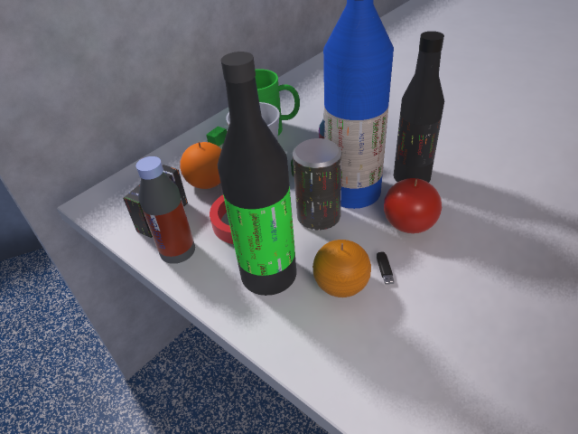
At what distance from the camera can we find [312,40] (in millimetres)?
1430

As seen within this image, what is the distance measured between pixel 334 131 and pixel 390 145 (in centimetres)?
22.9

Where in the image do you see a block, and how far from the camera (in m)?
[217,136], 0.844 m

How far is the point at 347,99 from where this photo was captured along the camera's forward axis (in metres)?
0.586

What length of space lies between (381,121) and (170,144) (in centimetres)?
43.5

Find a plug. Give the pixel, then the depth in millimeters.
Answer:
(385, 268), 605 millimeters

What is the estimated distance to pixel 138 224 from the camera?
0.683 m

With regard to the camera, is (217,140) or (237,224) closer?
(237,224)

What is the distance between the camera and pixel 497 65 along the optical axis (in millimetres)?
1023

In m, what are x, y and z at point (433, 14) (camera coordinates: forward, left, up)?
(1.272, -0.401, 0.560)

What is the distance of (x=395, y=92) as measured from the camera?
37.96 inches

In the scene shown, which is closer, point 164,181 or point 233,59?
point 233,59

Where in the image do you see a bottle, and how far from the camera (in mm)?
(421, 113), 646 mm

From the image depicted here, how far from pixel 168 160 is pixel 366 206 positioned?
37.2 cm

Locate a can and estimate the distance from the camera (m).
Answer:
(318, 183), 0.613 m

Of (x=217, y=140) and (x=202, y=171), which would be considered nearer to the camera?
(x=202, y=171)

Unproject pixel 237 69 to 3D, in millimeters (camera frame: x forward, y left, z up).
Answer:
(412, 47, 132)

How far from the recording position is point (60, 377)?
1433 millimetres

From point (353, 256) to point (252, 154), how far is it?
0.595 ft

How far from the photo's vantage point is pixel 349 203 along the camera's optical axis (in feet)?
2.307

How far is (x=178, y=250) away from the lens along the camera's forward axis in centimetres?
63.4
